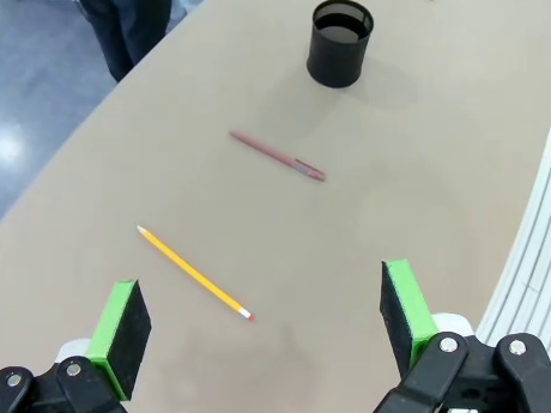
Q: Scanning the image like a line of English text, which would you come to first, the yellow pen at pixel column 193, row 273 or the red-brown pen at pixel column 278, row 156?
A: the yellow pen
Q: In image pixels, stepping by dx = x of the red-brown pen at pixel column 278, row 156 minus x of the yellow pen at pixel column 193, row 273 moves you which way, right or left?
A: right
Q: With pixel rows counted downward from the top edge, which has the larger row number, the yellow pen at pixel column 193, row 273 or the red-brown pen at pixel column 278, row 156?
A: the yellow pen
